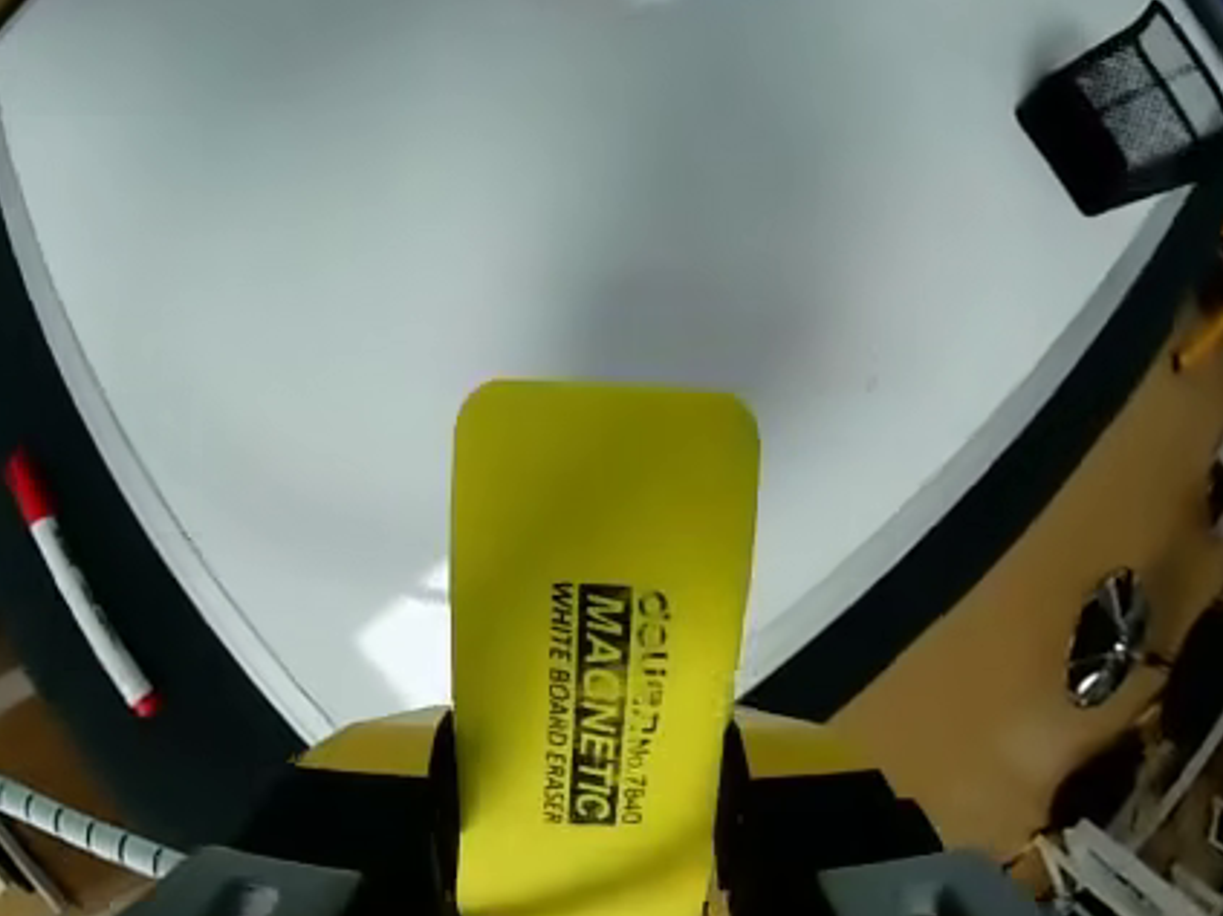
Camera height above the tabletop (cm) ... 22.0
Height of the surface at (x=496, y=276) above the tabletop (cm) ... 0.0
